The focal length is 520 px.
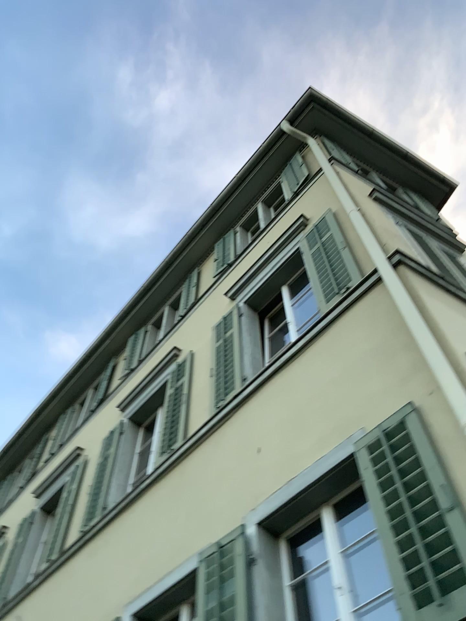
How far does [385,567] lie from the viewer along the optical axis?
258 cm

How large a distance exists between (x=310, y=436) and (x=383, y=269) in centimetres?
143

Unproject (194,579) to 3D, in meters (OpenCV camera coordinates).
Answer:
(-0.29, 2.13, 4.02)

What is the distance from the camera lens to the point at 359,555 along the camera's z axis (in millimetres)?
3924

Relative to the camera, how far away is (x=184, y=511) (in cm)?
447

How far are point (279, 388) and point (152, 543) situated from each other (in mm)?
1702

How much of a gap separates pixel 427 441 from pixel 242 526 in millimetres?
1512

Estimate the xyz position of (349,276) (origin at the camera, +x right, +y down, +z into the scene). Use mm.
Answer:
(1045, -251, 4609)

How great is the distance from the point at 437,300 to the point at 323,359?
3.33 feet

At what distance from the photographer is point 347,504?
3734 millimetres

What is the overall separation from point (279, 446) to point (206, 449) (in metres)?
1.17

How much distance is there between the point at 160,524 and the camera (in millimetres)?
4523

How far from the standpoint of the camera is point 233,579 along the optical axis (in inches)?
132

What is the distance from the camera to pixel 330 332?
4359 mm

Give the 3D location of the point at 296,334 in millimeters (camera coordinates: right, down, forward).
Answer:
(585, 274, 4730)

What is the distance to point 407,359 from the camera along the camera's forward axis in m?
3.39

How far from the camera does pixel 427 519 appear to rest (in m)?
2.50
